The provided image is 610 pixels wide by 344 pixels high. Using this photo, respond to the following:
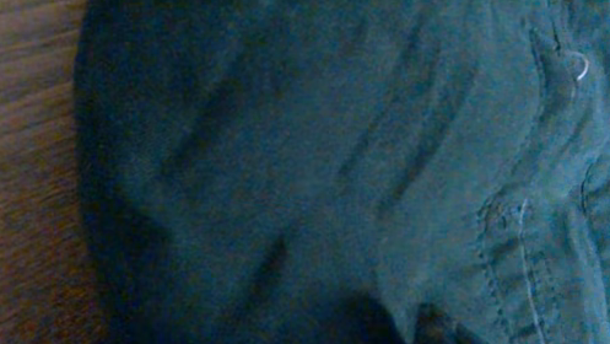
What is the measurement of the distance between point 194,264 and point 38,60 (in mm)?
62

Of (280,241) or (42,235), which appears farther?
(280,241)

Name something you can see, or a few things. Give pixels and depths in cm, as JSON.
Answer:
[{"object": "black cloth", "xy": [302, 148], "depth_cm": 12.3}]

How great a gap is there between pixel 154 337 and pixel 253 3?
0.10 meters

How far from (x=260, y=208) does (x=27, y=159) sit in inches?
2.28

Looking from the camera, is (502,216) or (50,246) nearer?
(50,246)

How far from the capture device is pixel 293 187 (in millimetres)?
119

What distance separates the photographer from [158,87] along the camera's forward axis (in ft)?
0.34

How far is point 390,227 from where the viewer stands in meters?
0.14

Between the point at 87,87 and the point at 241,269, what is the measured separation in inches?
2.34

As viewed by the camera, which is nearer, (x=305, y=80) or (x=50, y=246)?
(x=50, y=246)

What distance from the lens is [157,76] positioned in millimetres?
103

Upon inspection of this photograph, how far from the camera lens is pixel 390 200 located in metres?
0.14

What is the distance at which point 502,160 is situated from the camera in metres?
0.18

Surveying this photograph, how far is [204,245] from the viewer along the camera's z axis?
100 millimetres

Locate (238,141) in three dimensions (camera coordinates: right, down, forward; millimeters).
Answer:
(-18, -8, 110)

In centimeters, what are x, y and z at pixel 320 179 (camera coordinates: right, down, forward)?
(0.5, 0.3, 12.6)

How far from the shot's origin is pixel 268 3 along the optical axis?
4.81 inches
